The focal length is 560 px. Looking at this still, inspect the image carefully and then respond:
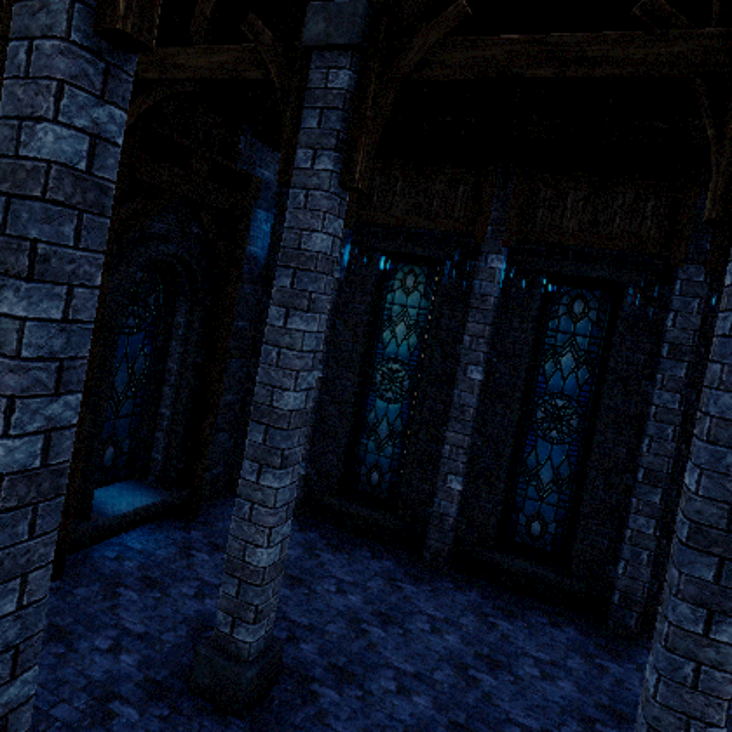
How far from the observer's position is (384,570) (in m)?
9.74

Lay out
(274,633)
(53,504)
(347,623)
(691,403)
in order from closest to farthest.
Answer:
1. (53,504)
2. (274,633)
3. (347,623)
4. (691,403)

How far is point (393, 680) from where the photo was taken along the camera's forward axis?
23.0ft

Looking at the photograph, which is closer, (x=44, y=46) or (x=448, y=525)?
(x=44, y=46)

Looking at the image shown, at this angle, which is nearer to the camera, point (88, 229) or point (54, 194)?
point (54, 194)

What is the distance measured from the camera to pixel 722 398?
435 cm

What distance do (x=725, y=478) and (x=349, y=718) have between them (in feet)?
14.8

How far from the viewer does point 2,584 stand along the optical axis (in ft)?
9.91

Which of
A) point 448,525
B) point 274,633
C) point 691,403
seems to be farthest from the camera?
point 448,525

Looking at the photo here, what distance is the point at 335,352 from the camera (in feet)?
36.1

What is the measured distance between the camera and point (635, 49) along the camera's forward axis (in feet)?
15.0

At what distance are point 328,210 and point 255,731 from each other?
17.2 feet

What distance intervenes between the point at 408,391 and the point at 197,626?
5.35m

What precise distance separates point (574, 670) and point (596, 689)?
369 millimetres

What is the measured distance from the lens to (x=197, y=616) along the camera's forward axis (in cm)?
746

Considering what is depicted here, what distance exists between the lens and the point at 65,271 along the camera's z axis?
114 inches

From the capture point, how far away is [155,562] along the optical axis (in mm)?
8556

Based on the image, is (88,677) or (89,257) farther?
(88,677)

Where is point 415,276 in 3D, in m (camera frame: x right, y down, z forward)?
(0.93, -1.75, 10.58)

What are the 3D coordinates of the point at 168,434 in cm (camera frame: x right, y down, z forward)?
(-341, 114, 958)

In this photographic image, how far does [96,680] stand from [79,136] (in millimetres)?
5681

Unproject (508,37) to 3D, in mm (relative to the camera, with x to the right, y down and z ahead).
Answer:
(1294, -3016, 4921)

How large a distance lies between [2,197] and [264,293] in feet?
28.1
